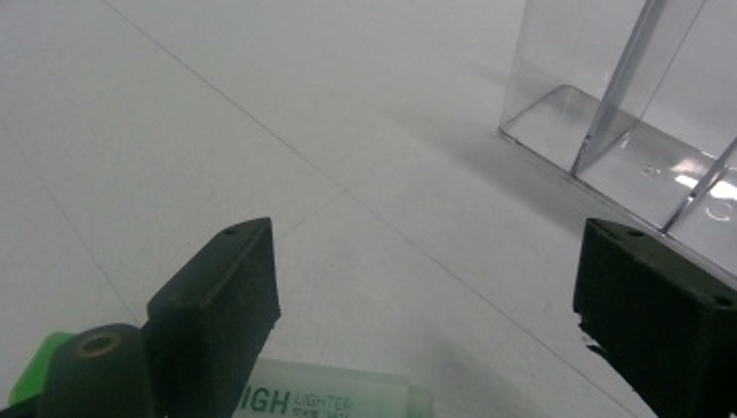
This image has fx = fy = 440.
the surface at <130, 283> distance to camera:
7 in
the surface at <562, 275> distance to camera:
6 in
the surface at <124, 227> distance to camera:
7 in
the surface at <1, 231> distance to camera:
7 in
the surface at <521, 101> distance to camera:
8 in
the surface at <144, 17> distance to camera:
12 in
